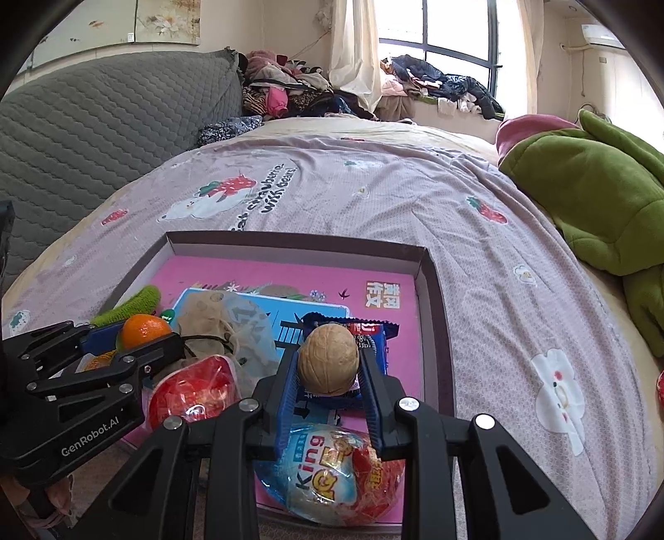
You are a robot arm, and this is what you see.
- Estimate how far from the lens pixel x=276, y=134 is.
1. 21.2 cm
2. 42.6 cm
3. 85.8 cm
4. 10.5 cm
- 3
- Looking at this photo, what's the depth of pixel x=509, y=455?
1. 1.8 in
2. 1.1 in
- 1
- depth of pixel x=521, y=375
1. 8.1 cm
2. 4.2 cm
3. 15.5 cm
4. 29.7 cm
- 3
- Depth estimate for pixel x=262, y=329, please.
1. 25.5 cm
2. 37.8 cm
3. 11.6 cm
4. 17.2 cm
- 4
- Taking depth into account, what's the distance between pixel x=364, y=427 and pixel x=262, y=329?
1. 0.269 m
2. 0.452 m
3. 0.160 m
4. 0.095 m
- 4
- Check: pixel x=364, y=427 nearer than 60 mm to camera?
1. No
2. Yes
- 1
